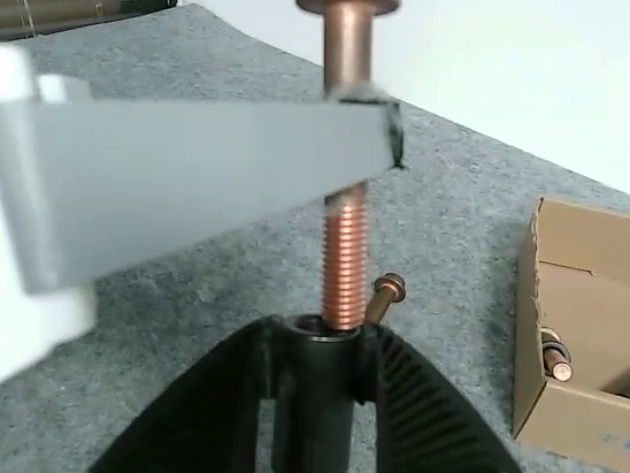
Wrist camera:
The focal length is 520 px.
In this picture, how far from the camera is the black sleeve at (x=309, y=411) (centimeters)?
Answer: Approximately 11.6 centimeters.
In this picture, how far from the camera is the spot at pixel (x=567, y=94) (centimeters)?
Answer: Approximately 43.4 centimeters.
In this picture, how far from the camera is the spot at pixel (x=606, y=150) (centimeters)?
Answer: Approximately 43.2 centimeters.
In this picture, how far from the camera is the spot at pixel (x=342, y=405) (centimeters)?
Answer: Approximately 11.8 centimeters.
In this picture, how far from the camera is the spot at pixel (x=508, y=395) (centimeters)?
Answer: Approximately 27.2 centimeters.
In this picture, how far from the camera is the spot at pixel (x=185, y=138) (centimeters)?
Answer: Approximately 6.8 centimeters.
